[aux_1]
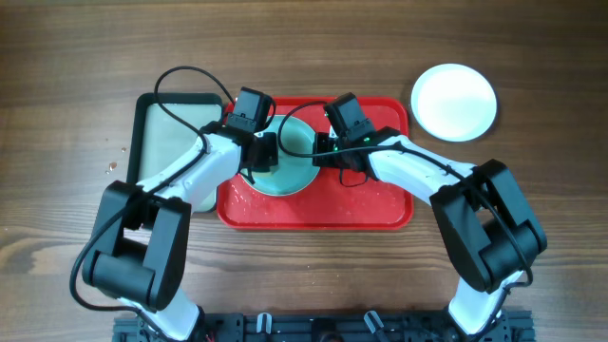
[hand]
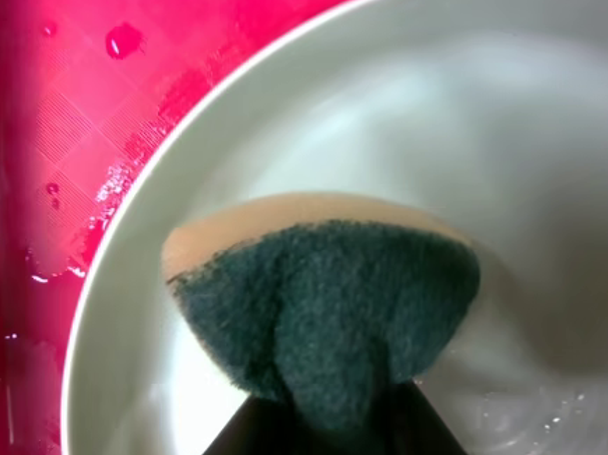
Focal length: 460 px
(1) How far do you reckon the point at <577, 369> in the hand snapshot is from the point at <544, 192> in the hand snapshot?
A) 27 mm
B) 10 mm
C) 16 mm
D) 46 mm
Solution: D)
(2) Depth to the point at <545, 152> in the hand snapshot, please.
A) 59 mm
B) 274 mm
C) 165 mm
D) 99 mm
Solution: D)
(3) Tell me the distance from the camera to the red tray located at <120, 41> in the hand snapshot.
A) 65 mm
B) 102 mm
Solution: B)
